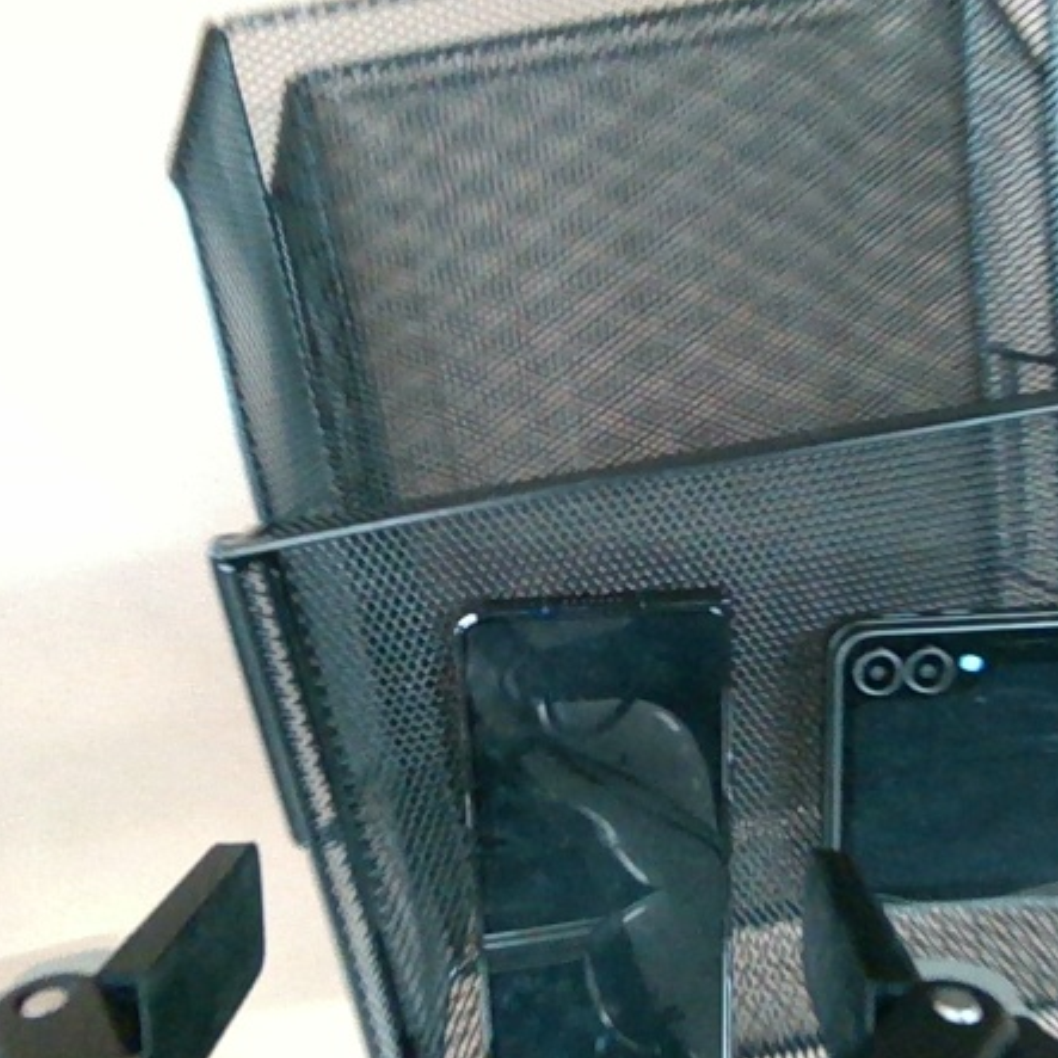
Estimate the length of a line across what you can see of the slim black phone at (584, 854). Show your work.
Actual size: about 6.7 cm
Endpoints: (479, 861), (727, 845)
Size in pixels = sqrt((727 - 479)^2 + (861 - 845)^2) = 249 px
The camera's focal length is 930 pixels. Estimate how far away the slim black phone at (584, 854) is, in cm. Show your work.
Distance from the camera = focal length * actual size / size in pixels = 930 * 6.7 / 249 = 25.0 cm
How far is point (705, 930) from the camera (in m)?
0.258
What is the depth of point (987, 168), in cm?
33.9
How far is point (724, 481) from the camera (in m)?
0.236
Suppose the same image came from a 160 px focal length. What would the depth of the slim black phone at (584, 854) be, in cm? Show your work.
Distance from the camera = focal length * actual size / size in pixels = 160 * 6.7 / 249 = 4.3 cm
